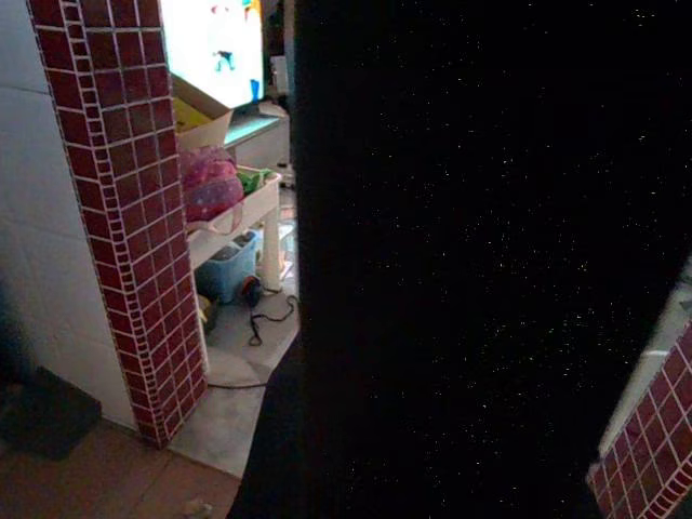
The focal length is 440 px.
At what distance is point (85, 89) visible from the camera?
1.834 ft

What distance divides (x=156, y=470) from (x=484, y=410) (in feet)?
3.08

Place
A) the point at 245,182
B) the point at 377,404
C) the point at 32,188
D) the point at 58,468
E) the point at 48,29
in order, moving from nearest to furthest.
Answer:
the point at 377,404 → the point at 48,29 → the point at 32,188 → the point at 58,468 → the point at 245,182

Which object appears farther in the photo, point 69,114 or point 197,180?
point 197,180

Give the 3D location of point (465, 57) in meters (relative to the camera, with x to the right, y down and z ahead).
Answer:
(0.011, -0.019, 0.042)

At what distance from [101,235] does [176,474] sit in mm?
475

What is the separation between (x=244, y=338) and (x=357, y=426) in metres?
1.08

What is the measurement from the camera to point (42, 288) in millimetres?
762

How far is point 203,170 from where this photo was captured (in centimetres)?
92.6

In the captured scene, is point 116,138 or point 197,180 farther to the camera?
point 197,180

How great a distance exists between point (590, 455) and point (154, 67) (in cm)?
74.7

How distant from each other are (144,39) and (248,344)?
2.299 ft

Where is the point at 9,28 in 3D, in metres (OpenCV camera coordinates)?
(-0.430, -0.281, 0.549)

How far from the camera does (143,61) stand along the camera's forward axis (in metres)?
0.63

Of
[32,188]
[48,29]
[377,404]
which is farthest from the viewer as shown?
[32,188]

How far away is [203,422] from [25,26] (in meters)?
0.73

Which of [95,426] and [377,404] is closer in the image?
[377,404]

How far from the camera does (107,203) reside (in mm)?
624

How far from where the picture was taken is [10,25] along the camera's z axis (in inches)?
21.52

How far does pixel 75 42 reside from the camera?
53.7cm

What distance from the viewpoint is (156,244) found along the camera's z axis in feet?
2.42

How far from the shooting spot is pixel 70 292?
0.74 m

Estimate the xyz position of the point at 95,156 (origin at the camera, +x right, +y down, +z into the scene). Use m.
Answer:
(-0.348, -0.131, 0.592)
